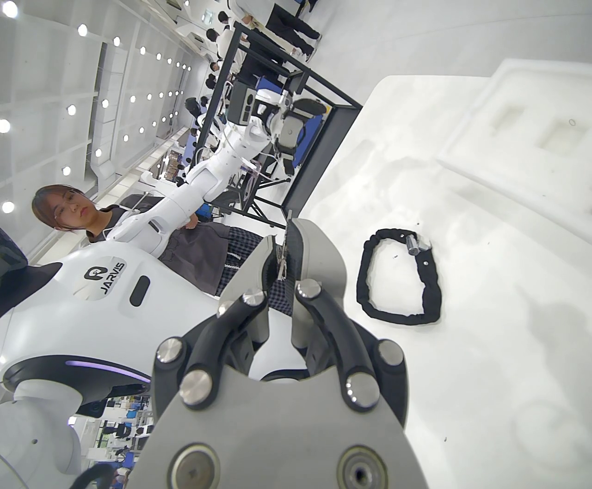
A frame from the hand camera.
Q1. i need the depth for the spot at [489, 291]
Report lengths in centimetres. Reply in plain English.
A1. The distance between the lens and the spot at [489, 291] is 32 cm.

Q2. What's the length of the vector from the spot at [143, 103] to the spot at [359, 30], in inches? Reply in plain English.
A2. The vector from the spot at [143, 103] to the spot at [359, 30] has a length of 231 in.

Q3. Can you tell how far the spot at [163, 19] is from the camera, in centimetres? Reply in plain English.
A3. The spot at [163, 19] lies at roughly 505 cm from the camera.

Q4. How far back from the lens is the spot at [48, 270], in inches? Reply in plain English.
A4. The spot at [48, 270] is at a depth of 15 in.

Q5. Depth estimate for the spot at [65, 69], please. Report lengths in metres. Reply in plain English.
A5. Along the camera's viewing axis, the spot at [65, 69] is 3.48 m out.

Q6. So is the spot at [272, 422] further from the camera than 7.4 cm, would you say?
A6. No.

